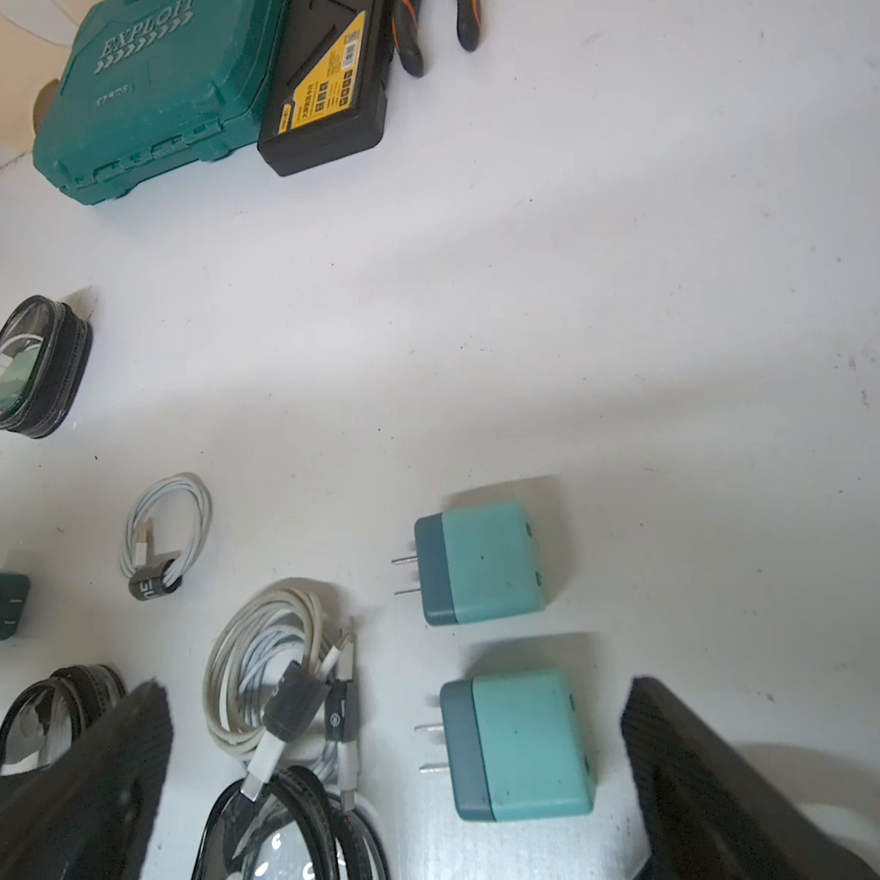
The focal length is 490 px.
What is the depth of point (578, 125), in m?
0.27
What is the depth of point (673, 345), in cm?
21.2
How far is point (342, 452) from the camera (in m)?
0.27
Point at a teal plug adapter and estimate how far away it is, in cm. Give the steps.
Position in the image: (474, 545)
Edge pixels: (419, 573), (537, 553)
Apparent size = √((537 − 419)² + (573 − 553)²) = 120 px
True size ≈ 4.7 cm
Depth = focal length × true size / apparent size = 490 × 4.7 / 120 = 19.2 cm
